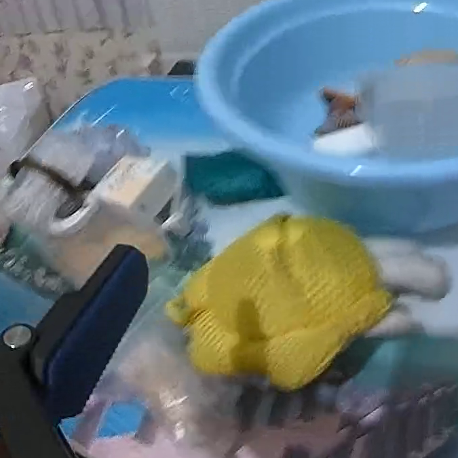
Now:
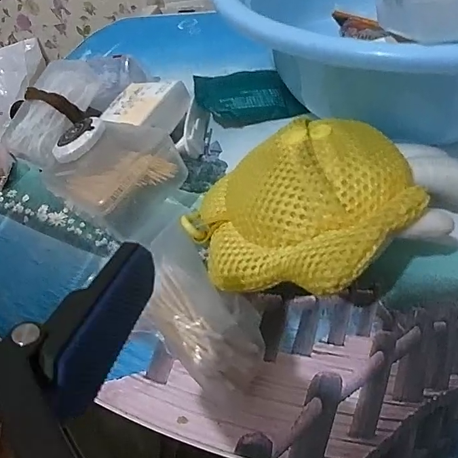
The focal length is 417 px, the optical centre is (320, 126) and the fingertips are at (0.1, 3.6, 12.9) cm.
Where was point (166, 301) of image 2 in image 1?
[152, 374]
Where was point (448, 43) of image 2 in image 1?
[417, 161]
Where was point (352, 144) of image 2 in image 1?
[321, 250]
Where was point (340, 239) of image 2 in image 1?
[306, 339]
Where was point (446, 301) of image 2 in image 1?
[409, 384]
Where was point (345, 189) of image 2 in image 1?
[312, 293]
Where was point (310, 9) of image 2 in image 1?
[297, 88]
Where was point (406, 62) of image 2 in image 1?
[375, 180]
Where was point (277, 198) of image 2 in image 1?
[251, 297]
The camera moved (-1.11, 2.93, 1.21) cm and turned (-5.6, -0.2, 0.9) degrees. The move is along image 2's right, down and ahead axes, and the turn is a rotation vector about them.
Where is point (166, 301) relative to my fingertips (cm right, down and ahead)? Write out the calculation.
Match in image 1: (152, 374)
Lens distortion: too large to triangulate
Depth ≈ 15.5 cm
Right of the camera ≈ -6.5 cm
Down from the camera ≈ 7.3 cm
Offset = (right, down, depth) − fingertips = (-6.5, 7.3, 15.5) − (0.1, 3.6, 12.9) = (-6.6, 3.7, 2.6) cm
Between the fingers? no
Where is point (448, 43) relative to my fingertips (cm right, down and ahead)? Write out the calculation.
Match in image 1: (417, 161)
Lens distortion: small
With the camera's turn undone = (417, 161) rotated by (5.6, 0.2, -0.9) degrees = (418, 119)
Shift in y = 119 − 43 = 76 px
Pixels from centre = 119 − 126 = -7 px
Depth = (focal length × move down − pixels from centre × move ahead) ÷ shift = (417 × 2.93 − (-7) × 1.21) ÷ 76 = (1221.81 − (-8.47)) ÷ 76 = 1230.28 ÷ 76 = 16.2 cm
Right of the camera ≈ 5.2 cm
Down from the camera ≈ -3.4 cm
Offset = (right, down, depth) − fingertips = (5.2, -3.4, 16.2) − (0.1, 3.6, 12.9) = (5.1, -7.0, 3.3) cm
Between the fingers? no
